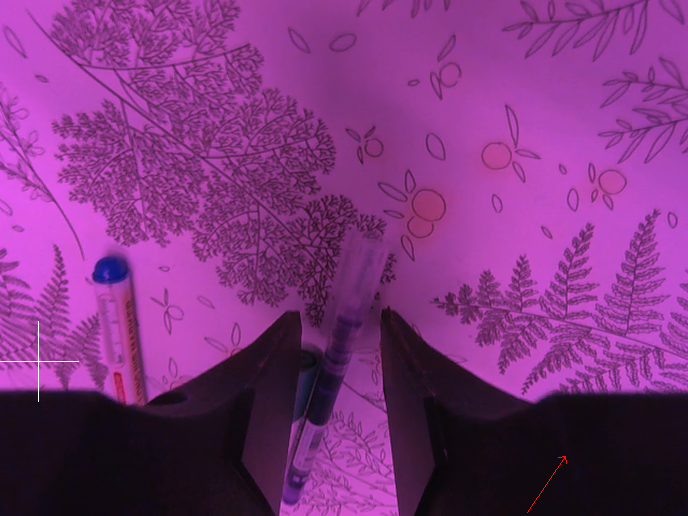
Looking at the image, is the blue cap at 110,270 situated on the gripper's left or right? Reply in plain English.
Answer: Left, I think.
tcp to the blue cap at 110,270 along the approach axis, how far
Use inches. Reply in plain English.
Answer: Roughly 0.5 in.
